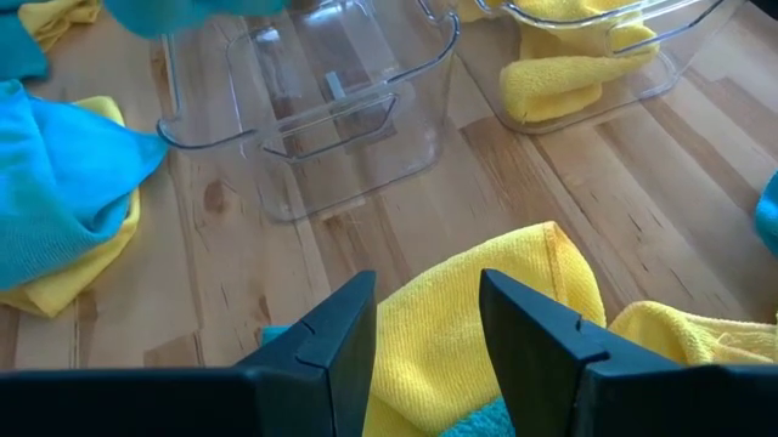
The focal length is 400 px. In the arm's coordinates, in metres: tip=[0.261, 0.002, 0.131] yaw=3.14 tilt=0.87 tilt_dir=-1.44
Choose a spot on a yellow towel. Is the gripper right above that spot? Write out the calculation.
Yellow towel: at (440, 323)
Going straight down, the gripper lands at: (447, 353)
Offset right in the image ≈ -0.002 m
Offset up in the image ≈ 0.015 m
Image right, in the arm's axes = (cos(yaw), sin(yaw)) = (cos(3.14), sin(3.14)) = (-1.000, 0.002)
Image up, in the arm's axes = (-sin(yaw), cos(yaw)) = (-0.002, -1.000)
Move = offset right × image right + offset up × image up = -0.002 × (-1.000, 0.002) + 0.015 × (-0.002, -1.000) = (0.002, -0.015) m
Target = tip + move = (0.261, 0.002) + (0.002, -0.015) = (0.263, -0.013) m
Distance to move = √(0.002² + (-0.015)²) = 0.015 m
Lined up (within 0.02 m)? 0.015 < 0.02, so yes
